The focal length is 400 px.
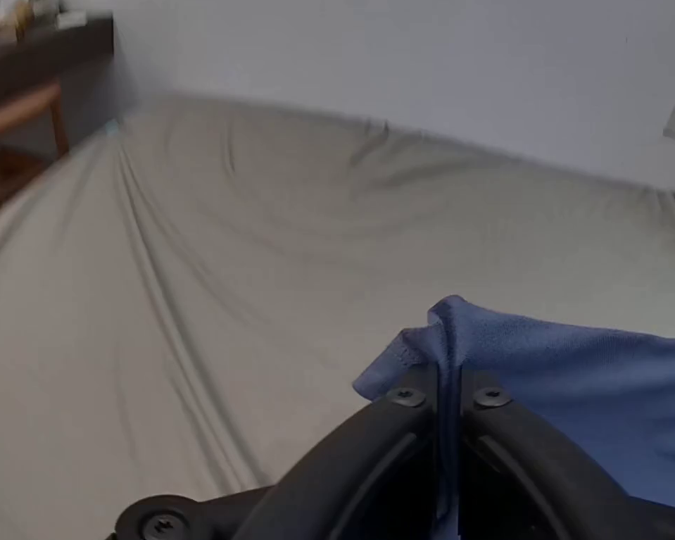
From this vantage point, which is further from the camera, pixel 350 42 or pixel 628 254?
pixel 350 42

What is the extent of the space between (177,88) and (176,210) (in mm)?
707

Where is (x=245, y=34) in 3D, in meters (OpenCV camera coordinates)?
(-0.322, -0.687, 1.076)

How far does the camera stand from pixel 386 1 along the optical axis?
0.925 metres

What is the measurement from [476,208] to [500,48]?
1.626ft

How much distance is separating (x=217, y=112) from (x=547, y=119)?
1.013 m

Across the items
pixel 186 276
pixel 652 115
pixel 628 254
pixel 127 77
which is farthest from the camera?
pixel 127 77

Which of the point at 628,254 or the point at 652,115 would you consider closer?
the point at 628,254

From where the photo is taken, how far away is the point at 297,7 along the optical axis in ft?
3.247

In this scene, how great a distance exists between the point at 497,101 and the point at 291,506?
3.917 feet

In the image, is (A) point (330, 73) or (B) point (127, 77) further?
(B) point (127, 77)

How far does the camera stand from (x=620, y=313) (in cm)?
62.9

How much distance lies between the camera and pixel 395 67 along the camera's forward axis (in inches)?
40.94

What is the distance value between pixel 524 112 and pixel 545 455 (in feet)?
3.916

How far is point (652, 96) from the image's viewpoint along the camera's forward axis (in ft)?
2.848

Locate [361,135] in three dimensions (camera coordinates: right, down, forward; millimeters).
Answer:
(60, -381, 1104)

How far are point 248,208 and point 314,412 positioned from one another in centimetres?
45.3

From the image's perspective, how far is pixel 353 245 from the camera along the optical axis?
74.8 centimetres

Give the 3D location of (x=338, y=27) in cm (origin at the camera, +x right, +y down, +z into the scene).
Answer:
(-3.2, -67.7, 100.3)

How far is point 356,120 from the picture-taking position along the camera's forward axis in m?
1.173

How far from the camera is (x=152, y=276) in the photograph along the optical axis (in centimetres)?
64.2

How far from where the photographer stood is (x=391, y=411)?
90 millimetres

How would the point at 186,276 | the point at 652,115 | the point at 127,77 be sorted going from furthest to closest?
the point at 127,77, the point at 652,115, the point at 186,276
